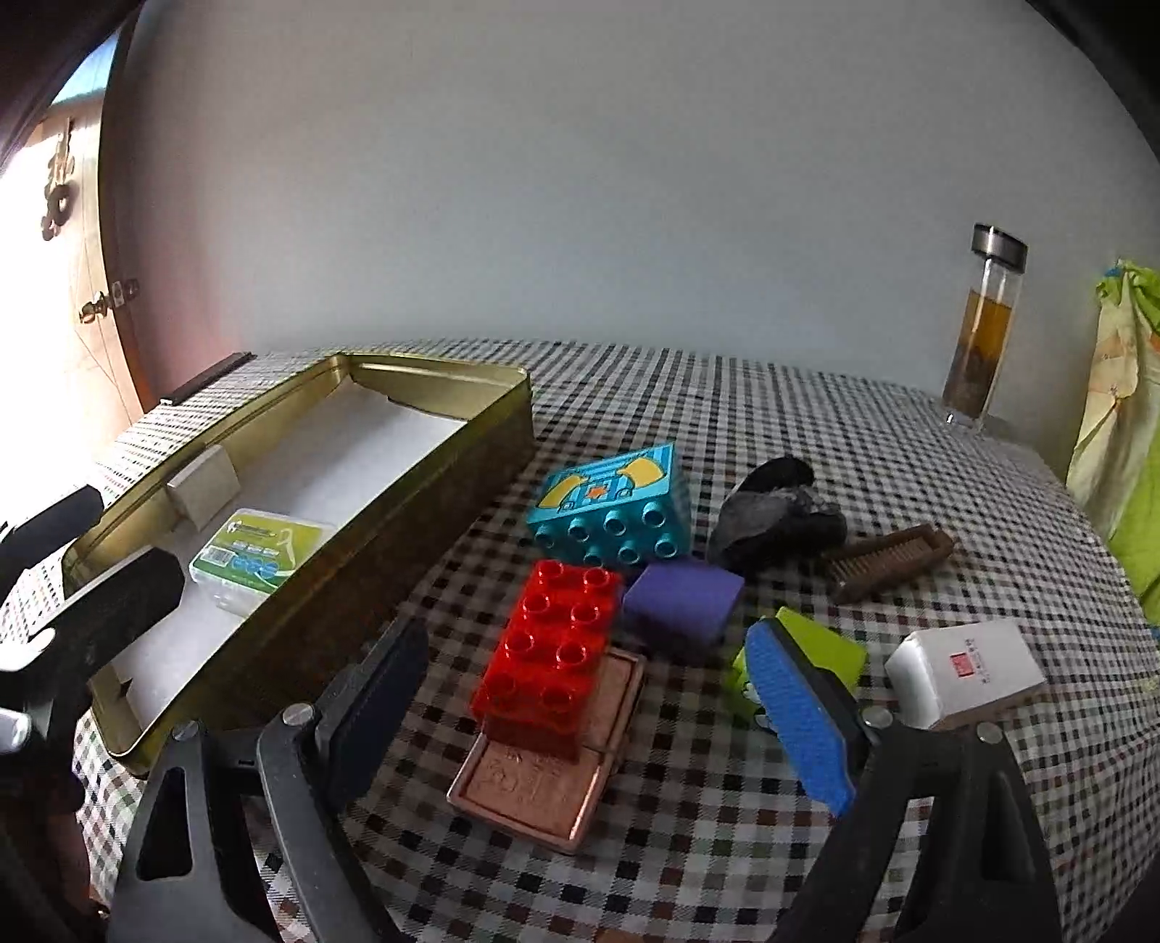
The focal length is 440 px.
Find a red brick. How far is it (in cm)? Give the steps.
Location: (554, 652)
Edge pixels: (498, 641), (600, 669)
Apparent size = √((600 − 498)² + (669 − 641)²) = 106 px
Real size ≈ 3.1 cm
Distance from the camera = focal length × real size / apparent size = 440 × 3.1 / 106 = 12.9 cm
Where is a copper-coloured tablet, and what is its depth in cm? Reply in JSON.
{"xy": [543, 779], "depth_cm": 11.1}
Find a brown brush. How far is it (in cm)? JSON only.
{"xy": [887, 554], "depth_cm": 18.5}
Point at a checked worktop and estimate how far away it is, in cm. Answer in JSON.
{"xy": [725, 835], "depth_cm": 10.5}
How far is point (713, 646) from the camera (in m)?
0.153
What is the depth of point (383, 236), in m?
0.421
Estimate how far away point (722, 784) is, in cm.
12.0
